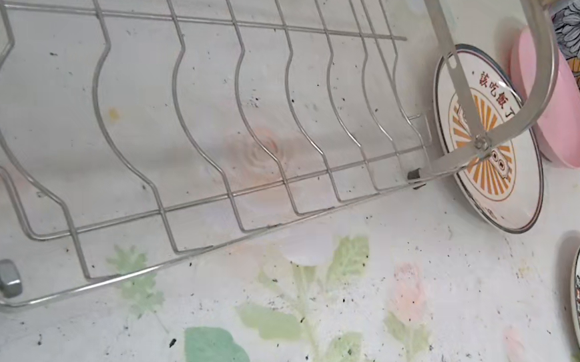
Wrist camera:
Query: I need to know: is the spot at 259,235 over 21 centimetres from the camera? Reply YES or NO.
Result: YES.
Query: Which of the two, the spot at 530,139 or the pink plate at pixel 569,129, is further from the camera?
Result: pink plate at pixel 569,129
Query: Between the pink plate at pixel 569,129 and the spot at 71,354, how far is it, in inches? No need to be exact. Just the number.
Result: 25
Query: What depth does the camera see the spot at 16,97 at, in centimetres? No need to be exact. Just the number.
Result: 25
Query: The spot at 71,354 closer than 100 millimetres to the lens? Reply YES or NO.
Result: NO.
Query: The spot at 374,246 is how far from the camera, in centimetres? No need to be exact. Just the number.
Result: 34
